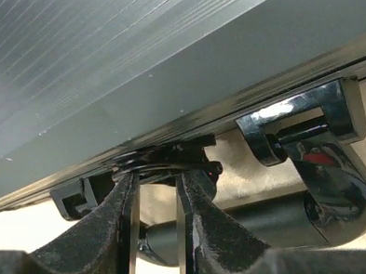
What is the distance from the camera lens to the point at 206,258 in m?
0.071

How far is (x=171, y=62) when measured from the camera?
0.092 metres

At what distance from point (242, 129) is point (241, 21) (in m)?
0.059

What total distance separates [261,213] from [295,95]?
0.206 feet

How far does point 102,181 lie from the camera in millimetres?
192

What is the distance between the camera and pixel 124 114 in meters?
0.107

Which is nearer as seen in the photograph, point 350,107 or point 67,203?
point 350,107

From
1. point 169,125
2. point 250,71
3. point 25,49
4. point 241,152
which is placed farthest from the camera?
point 241,152

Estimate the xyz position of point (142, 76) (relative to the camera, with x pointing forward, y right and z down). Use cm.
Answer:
(9.7, -1.0, -1.5)

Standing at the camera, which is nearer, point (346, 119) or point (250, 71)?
point (250, 71)

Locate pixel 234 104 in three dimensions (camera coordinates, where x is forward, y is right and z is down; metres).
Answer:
(0.107, 0.013, -0.009)

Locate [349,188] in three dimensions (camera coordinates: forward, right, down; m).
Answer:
(0.139, 0.056, 0.017)

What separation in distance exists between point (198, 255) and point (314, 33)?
0.047 meters

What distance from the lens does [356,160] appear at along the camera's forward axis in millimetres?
135

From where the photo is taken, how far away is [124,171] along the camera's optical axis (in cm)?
16.3

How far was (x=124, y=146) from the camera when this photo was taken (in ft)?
0.415

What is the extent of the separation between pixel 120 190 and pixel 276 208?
7.0cm

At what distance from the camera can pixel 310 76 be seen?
0.101 meters

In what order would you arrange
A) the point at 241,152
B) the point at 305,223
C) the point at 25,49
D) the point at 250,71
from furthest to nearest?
the point at 241,152
the point at 305,223
the point at 25,49
the point at 250,71

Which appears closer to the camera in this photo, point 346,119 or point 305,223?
point 346,119

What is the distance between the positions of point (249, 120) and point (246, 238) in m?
0.053

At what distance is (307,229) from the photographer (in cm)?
15.7

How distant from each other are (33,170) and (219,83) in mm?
83
